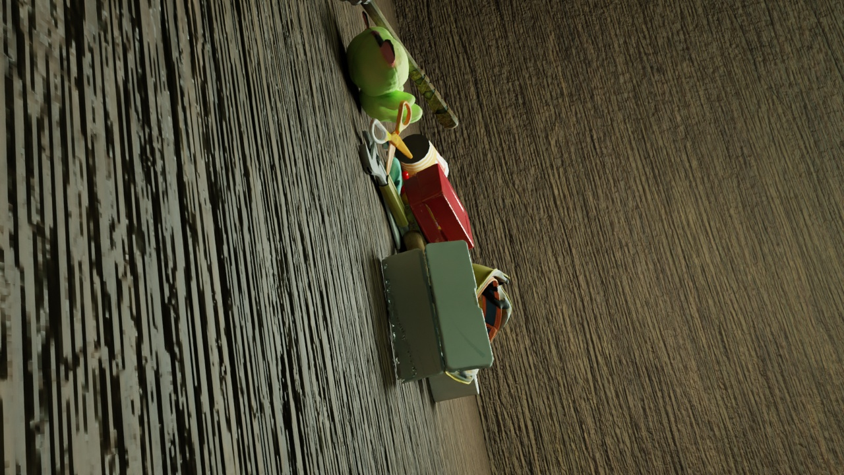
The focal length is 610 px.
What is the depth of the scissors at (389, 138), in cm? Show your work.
Edge pixels: (407, 101), (387, 174)
Real size parallel to the image plane ≈ 12.5 cm
Size in pixels = √((407 - 387)² + (174 - 101)²) = 76 px
Distance from the camera = focal length · real size / size in pixels = 610 · 12.5 / 76 = 100.3 cm
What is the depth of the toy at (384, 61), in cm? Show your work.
Edge pixels: (363, 12), (393, 122)
Real size parallel to the image plane ≈ 19.3 cm
Size in pixels = √((393 - 363)² + (122 - 12)²) = 114 px
Distance from the camera = focal length · real size / size in pixels = 610 · 19.3 / 114 = 103.3 cm
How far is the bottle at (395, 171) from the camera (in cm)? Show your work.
Edge pixels: (394, 156), (397, 189)
Real size parallel to the image plane ≈ 7.0 cm
Size in pixels = √((397 - 394)² + (189 - 156)²) = 33 px
Distance from the camera = focal length · real size / size in pixels = 610 · 7.0 / 33 = 129.4 cm
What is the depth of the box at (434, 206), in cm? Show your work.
Edge pixels: (425, 168), (469, 249)
Real size parallel to the image plane ≈ 18.3 cm
Size in pixels = √((469 - 425)² + (249 - 168)²) = 92 px
Distance from the camera = focal length · real size / size in pixels = 610 · 18.3 / 92 = 121.3 cm
